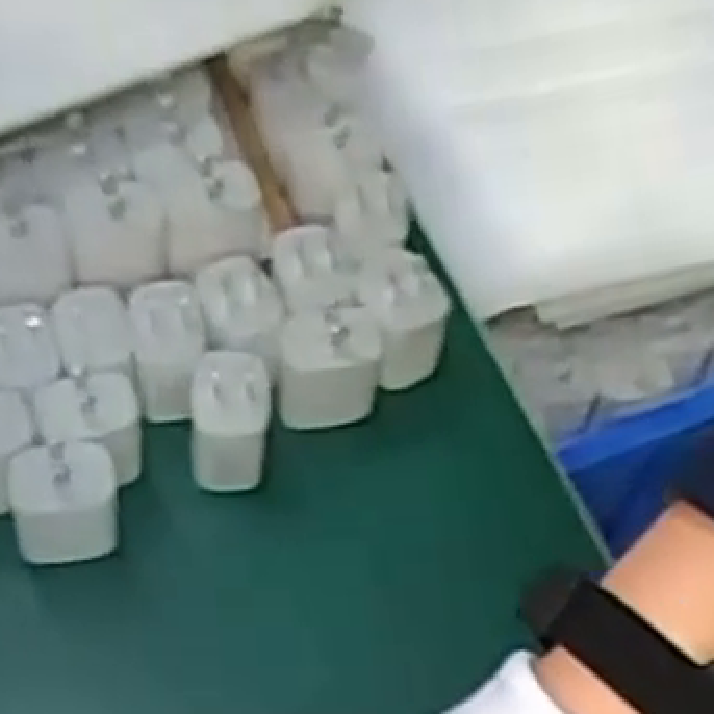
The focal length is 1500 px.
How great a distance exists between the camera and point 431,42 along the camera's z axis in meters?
0.87

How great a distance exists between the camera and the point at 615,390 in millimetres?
836

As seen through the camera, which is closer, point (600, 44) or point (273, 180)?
point (273, 180)

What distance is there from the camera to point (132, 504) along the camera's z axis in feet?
2.02

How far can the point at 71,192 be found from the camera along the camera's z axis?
0.61 metres

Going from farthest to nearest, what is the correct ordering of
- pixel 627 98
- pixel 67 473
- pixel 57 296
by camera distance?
pixel 627 98 → pixel 57 296 → pixel 67 473

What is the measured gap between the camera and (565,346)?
831 millimetres

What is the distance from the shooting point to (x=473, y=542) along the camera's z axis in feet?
2.14

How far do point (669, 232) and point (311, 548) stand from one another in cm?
36.8

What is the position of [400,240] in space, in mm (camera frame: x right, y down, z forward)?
(18, -49, 643)

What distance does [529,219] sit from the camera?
0.88 meters

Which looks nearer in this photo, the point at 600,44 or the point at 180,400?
the point at 180,400

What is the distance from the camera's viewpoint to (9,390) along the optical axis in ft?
1.90

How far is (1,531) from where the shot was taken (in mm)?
596

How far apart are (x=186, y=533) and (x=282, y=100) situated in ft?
0.65

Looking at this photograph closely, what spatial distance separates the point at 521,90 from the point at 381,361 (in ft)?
1.01

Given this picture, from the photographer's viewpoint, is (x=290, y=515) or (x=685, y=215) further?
(x=685, y=215)

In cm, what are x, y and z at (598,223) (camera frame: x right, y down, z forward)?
(13.9, -7.7, 88.8)

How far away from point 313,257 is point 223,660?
0.559 ft

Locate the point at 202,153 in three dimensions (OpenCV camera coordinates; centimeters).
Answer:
(-6.5, -8.6, 63.3)

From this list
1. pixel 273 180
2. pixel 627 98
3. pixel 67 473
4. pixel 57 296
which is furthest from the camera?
pixel 627 98

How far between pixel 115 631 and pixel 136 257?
15.7 cm

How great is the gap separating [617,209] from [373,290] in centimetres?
30.3
